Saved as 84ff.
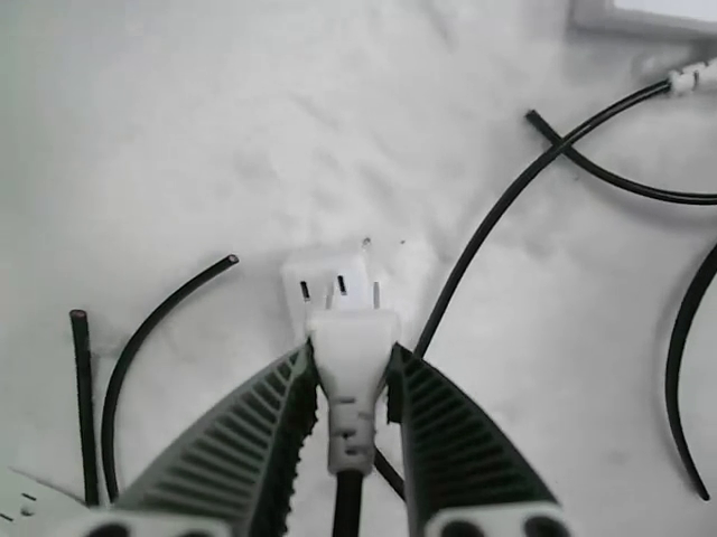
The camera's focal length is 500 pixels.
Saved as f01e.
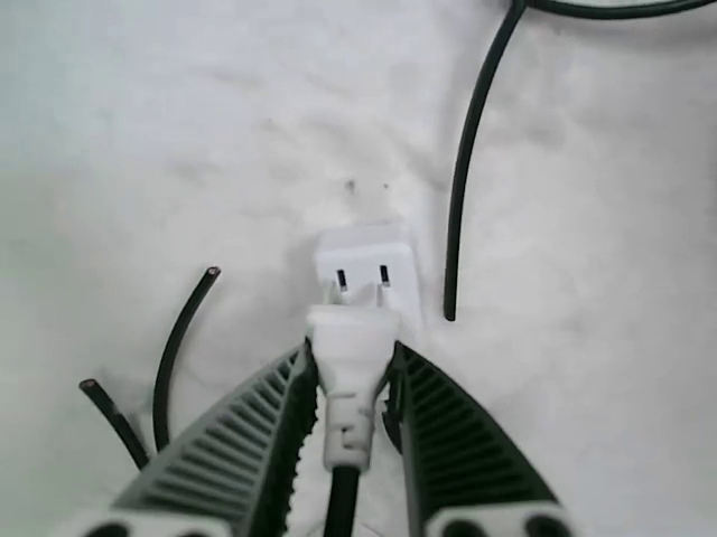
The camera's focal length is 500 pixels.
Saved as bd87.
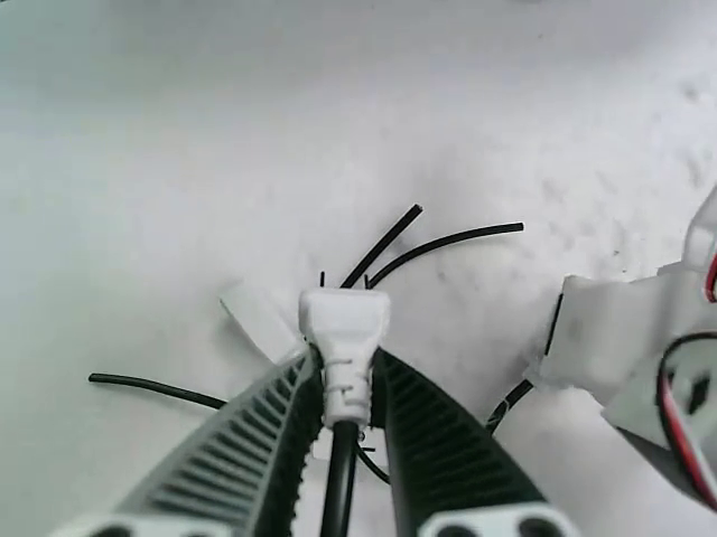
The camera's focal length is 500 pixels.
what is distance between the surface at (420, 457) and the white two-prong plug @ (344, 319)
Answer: 1.8 inches
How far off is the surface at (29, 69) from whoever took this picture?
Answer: 13.8 inches
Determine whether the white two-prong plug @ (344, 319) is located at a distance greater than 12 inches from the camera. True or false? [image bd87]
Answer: false
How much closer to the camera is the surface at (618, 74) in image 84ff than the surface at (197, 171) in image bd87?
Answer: 5.9 inches
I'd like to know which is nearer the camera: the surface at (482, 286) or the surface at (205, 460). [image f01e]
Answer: the surface at (205, 460)
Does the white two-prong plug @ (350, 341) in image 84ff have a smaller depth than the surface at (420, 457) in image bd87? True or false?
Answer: false
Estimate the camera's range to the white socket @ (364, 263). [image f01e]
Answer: 6.5 inches
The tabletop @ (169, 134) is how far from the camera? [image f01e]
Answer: 6.2 inches
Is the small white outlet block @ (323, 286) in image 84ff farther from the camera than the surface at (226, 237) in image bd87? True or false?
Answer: false
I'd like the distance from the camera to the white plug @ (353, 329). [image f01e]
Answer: 4.9 inches
